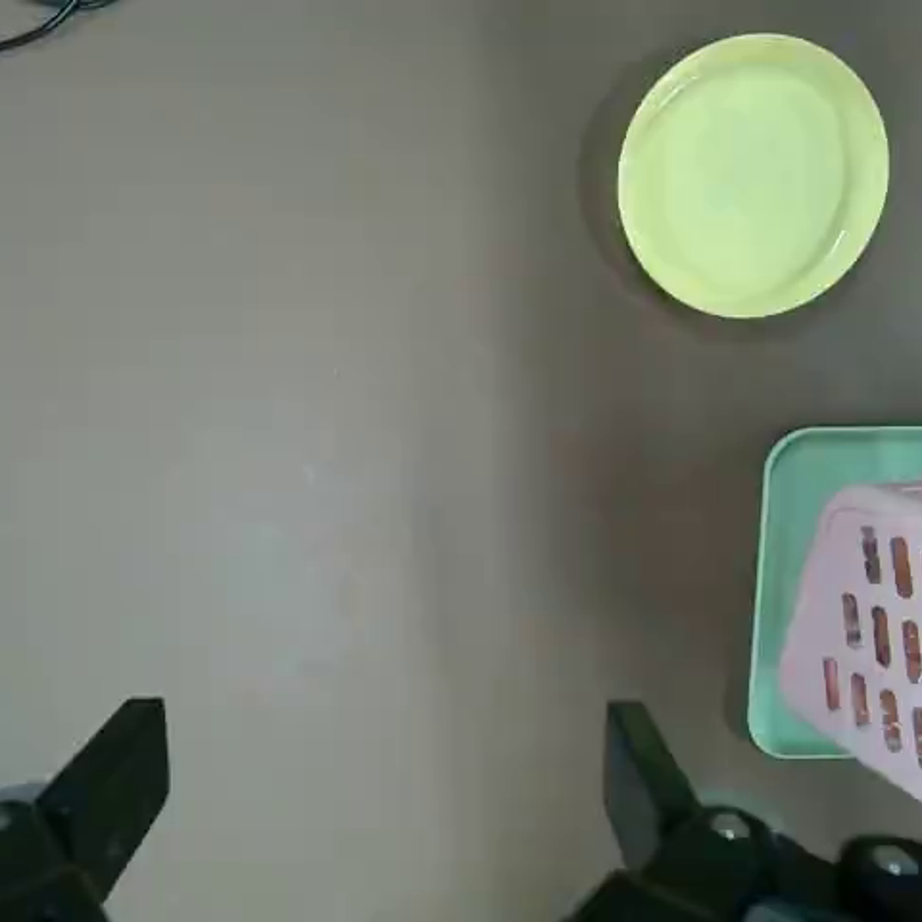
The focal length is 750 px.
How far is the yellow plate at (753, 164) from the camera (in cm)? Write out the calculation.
True span ~ 18.6 cm
Opposite edges: (619, 176), (888, 176)
Span in the image = 888 - 619 = 269 px
Depth = focal length * true span / span in the image = 750 * 18.6 / 269 = 51.9 cm
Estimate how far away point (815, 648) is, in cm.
43.5
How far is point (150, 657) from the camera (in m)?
0.593
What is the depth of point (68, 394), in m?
0.556
